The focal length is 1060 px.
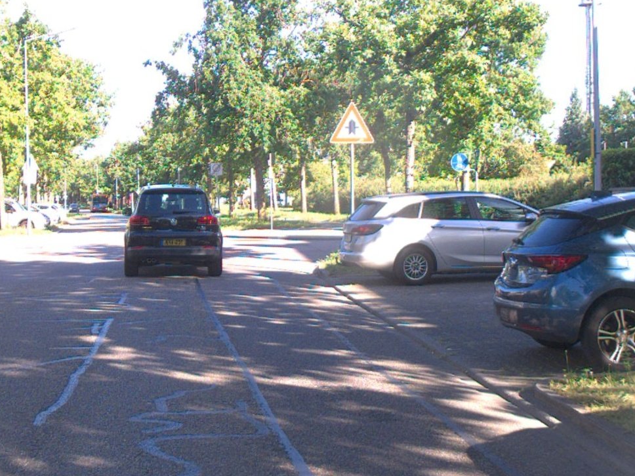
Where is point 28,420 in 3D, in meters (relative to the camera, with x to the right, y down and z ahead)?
(-1.97, 1.19, 7.14)

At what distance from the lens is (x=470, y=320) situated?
1301cm

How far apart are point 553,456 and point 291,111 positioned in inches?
1570

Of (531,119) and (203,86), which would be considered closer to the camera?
(531,119)

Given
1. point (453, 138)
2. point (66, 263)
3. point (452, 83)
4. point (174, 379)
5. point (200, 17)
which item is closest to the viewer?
point (174, 379)

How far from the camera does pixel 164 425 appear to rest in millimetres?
7107

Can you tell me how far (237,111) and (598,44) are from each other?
2620 centimetres

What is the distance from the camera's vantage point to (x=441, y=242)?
1792 cm

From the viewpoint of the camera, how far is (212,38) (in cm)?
4646

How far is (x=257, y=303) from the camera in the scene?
15040 mm

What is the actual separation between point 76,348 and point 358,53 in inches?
420

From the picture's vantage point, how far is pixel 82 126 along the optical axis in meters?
59.4

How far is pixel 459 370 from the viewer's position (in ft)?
32.1

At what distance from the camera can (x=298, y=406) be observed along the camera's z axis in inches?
309

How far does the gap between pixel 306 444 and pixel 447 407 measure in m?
1.52

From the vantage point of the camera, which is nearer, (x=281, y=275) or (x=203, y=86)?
(x=281, y=275)

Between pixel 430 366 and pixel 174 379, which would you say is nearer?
pixel 174 379

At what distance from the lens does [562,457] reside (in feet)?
21.6

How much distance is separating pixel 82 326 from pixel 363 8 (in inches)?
446

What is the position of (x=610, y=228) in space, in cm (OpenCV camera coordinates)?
(247, -8, 929)

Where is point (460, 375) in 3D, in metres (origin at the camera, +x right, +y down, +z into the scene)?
(1.24, 1.14, 9.50)

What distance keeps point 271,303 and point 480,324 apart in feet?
11.8

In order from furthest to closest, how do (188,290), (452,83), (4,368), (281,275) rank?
(452,83) > (281,275) > (188,290) > (4,368)
